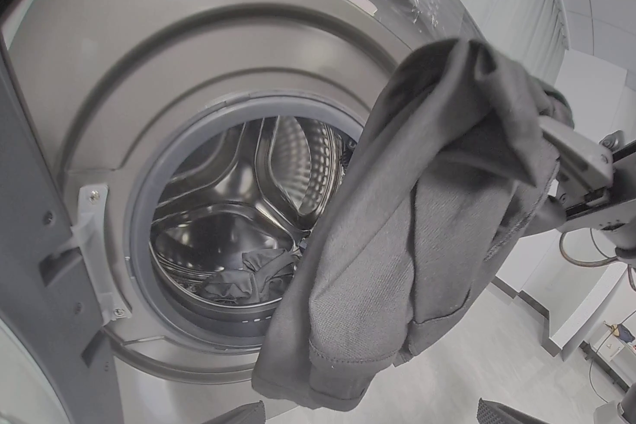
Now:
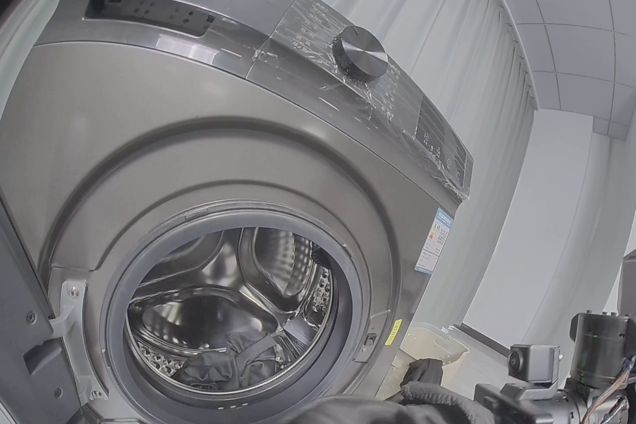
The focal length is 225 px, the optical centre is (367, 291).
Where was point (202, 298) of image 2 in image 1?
[215, 218]
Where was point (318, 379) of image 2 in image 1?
hidden
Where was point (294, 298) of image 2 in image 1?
[309, 216]
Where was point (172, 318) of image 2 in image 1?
[186, 241]
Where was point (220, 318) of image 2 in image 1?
[233, 240]
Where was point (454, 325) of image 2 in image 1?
hidden
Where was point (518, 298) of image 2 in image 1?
[527, 238]
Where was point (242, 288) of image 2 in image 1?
[258, 205]
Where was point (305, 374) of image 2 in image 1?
hidden
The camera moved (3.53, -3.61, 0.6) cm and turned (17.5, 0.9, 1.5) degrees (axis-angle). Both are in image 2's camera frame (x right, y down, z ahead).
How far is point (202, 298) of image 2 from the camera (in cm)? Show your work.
Match in image 1: (215, 218)
Lens distortion: too large to triangulate
Estimated depth: about 43.7 cm
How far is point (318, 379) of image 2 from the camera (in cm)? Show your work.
Match in image 1: hidden, so can't triangulate
Estimated depth: about 35.8 cm
